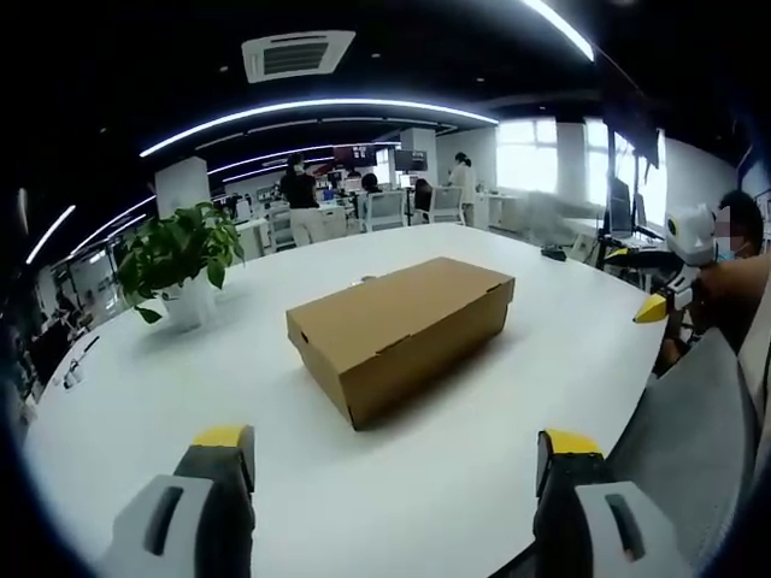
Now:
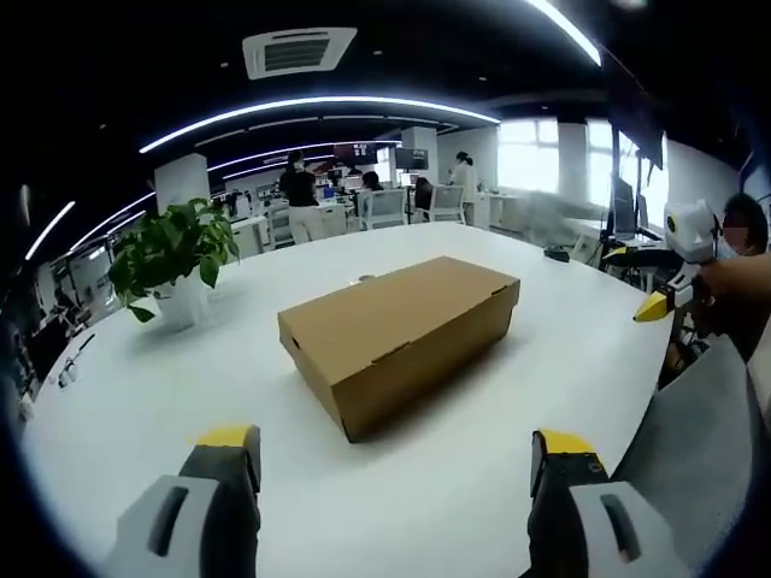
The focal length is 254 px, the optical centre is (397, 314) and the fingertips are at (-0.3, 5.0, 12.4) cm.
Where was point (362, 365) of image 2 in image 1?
[367, 355]
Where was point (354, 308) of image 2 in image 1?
[357, 307]
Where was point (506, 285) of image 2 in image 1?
[501, 283]
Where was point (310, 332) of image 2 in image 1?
[317, 328]
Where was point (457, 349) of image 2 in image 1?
[455, 343]
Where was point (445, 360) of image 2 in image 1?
[443, 353]
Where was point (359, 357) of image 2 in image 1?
[366, 347]
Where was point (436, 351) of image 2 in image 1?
[436, 343]
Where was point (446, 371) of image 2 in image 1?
[444, 364]
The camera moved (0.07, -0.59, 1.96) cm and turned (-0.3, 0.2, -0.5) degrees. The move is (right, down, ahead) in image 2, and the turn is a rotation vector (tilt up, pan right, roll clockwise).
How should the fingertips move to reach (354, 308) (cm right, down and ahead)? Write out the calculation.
Match in image 1: (357, 307)
Lens distortion: small
Corrected for the turn = (357, 307) rotated by (0.3, -0.2, 0.5) degrees = (356, 305)
Parallax in y = 305 − 308 = -3 px, too small to triangulate
Estimated depth ≈ 28.6 cm
Right of the camera = (x − centre x) × depth / focal length = (354 − 397) × 28.6 / 254 = -4.8 cm
Down from the camera = (y − centre y) × depth / focal length = (308 − 314) × 28.6 / 254 = -0.7 cm
Offset = (right, down, depth) − fingertips = (-4.8, -0.7, 28.6) − (-0.3, 5.0, 12.4) = (-4.5, -5.7, 16.2) cm
Between the fingers? no
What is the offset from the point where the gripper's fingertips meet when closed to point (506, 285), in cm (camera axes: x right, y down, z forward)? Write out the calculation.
Match in image 1: (501, 283)
Lens distortion: small
Corrected for the turn = (501, 283) rotated by (0.3, -0.2, 0.5) degrees = (500, 283)
Parallax in x = 500 − 506 = -6 px, too small to triangulate
Estimated depth ≈ 32.1 cm
Right of the camera ≈ 14.8 cm
Down from the camera ≈ -3.8 cm
Offset = (right, down, depth) − fingertips = (14.8, -3.8, 32.1) − (-0.3, 5.0, 12.4) = (15.1, -8.8, 19.7) cm
Between the fingers? no
